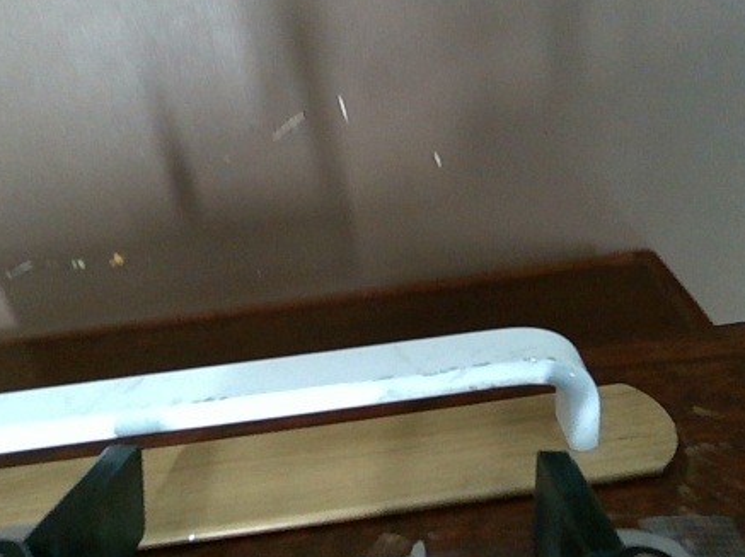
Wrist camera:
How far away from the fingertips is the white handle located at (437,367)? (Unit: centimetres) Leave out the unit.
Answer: 3.8
